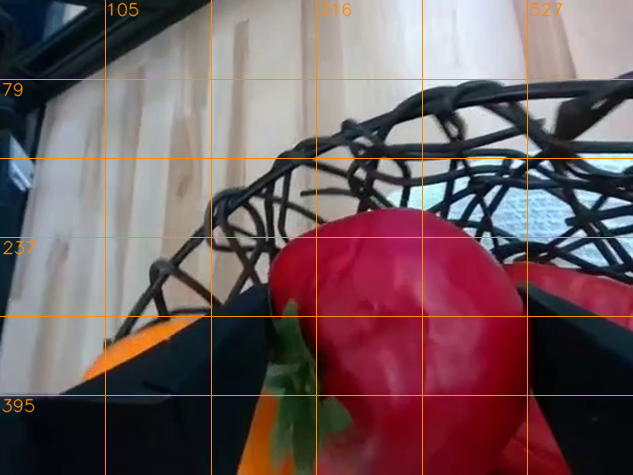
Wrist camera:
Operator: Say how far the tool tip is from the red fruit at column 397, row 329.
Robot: 2.7 cm from the fingertips.
